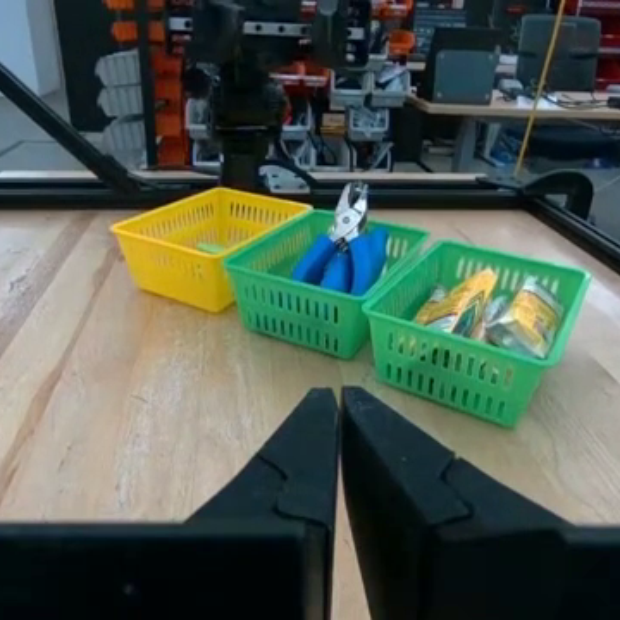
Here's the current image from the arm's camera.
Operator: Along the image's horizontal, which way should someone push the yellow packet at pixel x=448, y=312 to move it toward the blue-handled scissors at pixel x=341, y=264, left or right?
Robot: left
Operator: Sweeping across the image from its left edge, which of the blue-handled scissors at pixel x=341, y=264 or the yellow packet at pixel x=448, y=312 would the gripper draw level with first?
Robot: the blue-handled scissors
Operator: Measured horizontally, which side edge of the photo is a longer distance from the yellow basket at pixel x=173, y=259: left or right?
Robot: right
